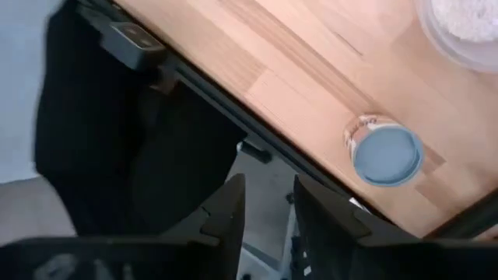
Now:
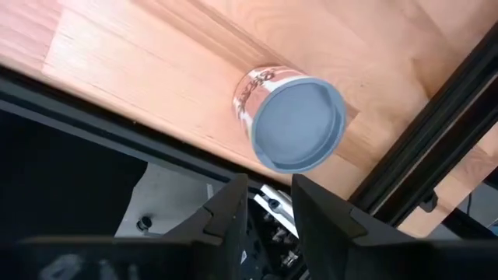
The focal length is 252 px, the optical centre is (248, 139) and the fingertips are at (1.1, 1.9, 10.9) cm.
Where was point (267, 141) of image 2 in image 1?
[363, 160]
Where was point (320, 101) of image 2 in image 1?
[406, 143]
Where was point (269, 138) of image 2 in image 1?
[365, 158]
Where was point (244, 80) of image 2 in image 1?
[355, 120]
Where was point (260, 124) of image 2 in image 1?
[361, 147]
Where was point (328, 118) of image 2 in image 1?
[411, 156]
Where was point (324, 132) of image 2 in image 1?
[405, 165]
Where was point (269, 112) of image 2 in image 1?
[368, 142]
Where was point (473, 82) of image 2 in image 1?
out of view
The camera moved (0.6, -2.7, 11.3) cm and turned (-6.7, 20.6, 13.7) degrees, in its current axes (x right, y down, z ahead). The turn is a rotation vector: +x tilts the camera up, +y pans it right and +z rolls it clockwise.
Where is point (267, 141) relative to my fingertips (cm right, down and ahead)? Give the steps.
Same point in image 1: (363, 160)
Lens distortion: small
Without the rotation = (363, 160) rotated by (6.7, -20.6, -13.7) degrees = (264, 115)
Shift in y = 115 - 141 = -26 px
Pixels from centre = 115 - 139 = -24 px
Depth = (focal length · move down - pixels from centre · move ahead) / shift = (252 · (-2.7) - (-24) · 11.3) / (-26) = (-680.4 - (-271.2)) / (-26) = -409.2 / (-26) = 15.7 cm
Right of the camera = (x - centre x) · depth / focal length = (267 - 248) · 15.7 / 252 = 1.2 cm
Down from the camera = (y - centre y) · depth / focal length = (141 - 139) · 15.7 / 252 = 0.1 cm
Offset = (right, down, depth) - fingertips = (1.2, 0.1, 15.7) - (1.1, 1.9, 10.9) = (0.1, -1.8, 4.8) cm
Between the fingers? no
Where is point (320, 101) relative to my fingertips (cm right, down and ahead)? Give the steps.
Same point in image 1: (406, 143)
Lens distortion: small
Without the rotation = (406, 143) rotated by (6.7, -20.6, -13.7) degrees = (295, 92)
Shift in x = 295 - 320 = -25 px
Pixels from centre = 295 - 248 = 47 px
Depth = (focal length · move right - pixels from centre · move ahead) / shift = (252 · 0.6 - 47 · 11.3) / (-25) = (151.2 - 531.1) / (-25) = -379.9 / (-25) = 15.2 cm
Right of the camera = (x - centre x) · depth / focal length = (320 - 248) · 15.2 / 252 = 4.3 cm
Down from the camera = (y - centre y) · depth / focal length = (101 - 139) · 15.2 / 252 = -2.3 cm
Offset = (right, down, depth) - fingertips = (4.3, -2.3, 15.2) - (1.1, 1.9, 10.9) = (3.2, -4.2, 4.3) cm
Between the fingers? no
